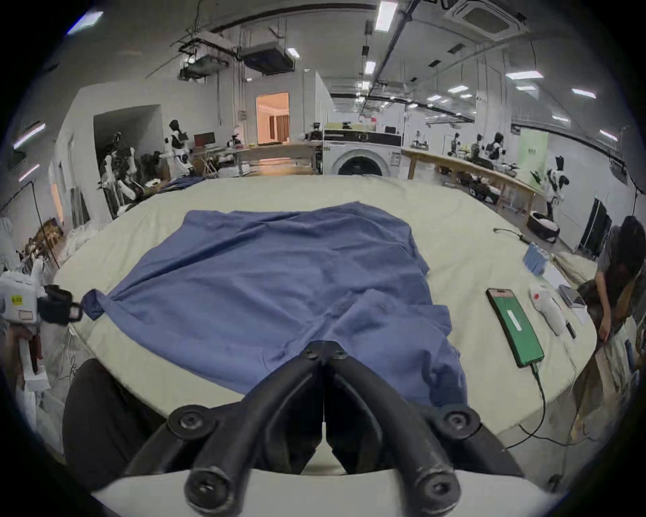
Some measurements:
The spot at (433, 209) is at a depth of 0.6 meters.
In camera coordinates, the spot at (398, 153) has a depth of 1.2 meters.
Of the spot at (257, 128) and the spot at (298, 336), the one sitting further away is the spot at (257, 128).
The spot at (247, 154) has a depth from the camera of 1.5 meters.
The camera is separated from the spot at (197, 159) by 3.5 meters.
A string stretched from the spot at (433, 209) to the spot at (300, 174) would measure 1.4 meters.
